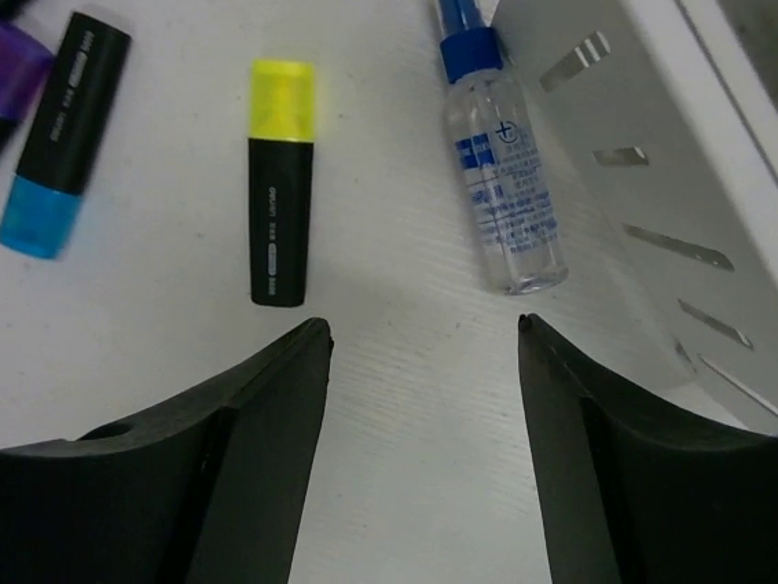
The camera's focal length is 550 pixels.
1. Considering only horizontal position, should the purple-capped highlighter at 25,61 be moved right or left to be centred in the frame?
right
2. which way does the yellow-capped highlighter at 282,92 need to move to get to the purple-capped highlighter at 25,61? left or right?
left
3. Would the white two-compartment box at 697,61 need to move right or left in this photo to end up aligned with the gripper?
left
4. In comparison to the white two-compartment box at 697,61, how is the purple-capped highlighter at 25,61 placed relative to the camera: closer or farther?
farther
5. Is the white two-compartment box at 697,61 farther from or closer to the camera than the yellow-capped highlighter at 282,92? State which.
closer
